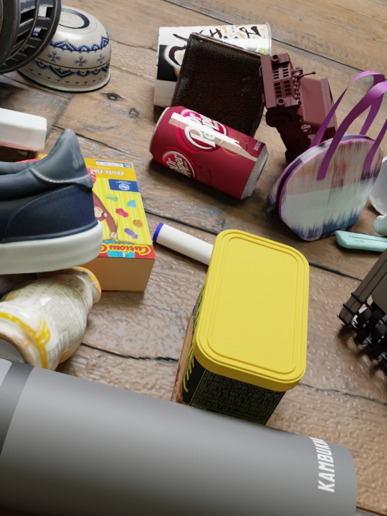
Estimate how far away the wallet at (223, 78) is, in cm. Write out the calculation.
Opposite edges: (177, 78), (264, 107)
True size ≈ 9.9 cm
Apparent size = √((264 − 177)² + (107 − 78)²) = 92 px
Focal length ≈ 660 px
Distance from the camera = focal length × true size ÷ apparent size = 660 × 9.9 ÷ 92 = 71.0 cm
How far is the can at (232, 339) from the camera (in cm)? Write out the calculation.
Opposite edges: (275, 241), (226, 416)
True size ≈ 13.2 cm
Apparent size = √((275 − 226)² + (416 − 241)²) = 182 px
Distance from the camera = focal length × true size ÷ apparent size = 660 × 13.2 ÷ 182 = 47.9 cm
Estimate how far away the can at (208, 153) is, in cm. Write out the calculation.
Opposite edges: (155, 128), (260, 175)
True size ≈ 11.9 cm
Apparent size = √((260 − 155)² + (175 − 128)²) = 115 px
Distance from the camera = focal length × true size ÷ apparent size = 660 × 11.9 ÷ 115 = 68.3 cm
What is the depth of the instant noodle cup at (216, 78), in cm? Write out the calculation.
Opposite edges: (154, 83), (262, 83)
True size ≈ 12.5 cm
Apparent size = 262 − 154 = 108 px
Distance from the camera = focal length × true size ÷ apparent size = 660 × 12.5 ÷ 108 = 76.4 cm
